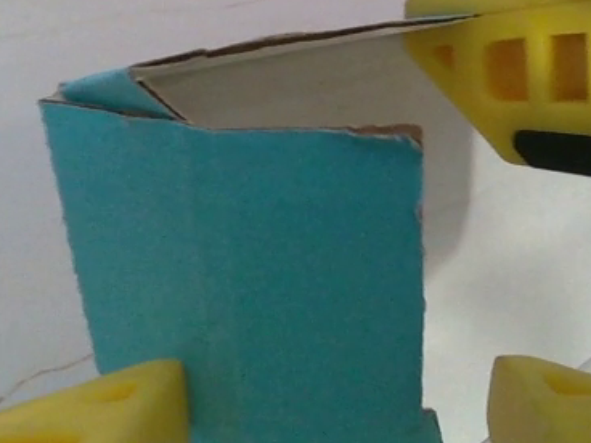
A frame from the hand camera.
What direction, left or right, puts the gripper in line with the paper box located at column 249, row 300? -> left
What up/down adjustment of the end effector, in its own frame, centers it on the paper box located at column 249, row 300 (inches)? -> up by 0.8
